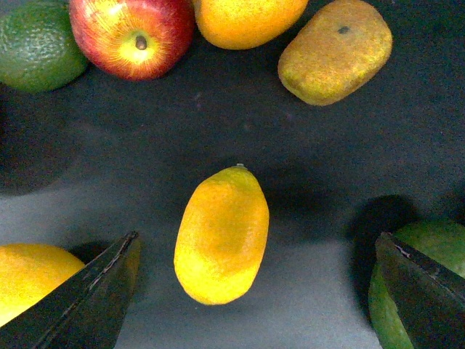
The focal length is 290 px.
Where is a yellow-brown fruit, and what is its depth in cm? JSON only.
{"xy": [333, 50], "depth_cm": 17.4}
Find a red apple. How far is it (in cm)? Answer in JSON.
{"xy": [132, 36], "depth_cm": 17.8}
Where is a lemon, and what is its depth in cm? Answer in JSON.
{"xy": [222, 233], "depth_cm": 15.6}
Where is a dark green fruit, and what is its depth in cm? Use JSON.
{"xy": [41, 43], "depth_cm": 19.9}
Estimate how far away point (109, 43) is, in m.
0.177
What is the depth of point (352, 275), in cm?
18.8
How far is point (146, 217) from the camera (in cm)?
21.2
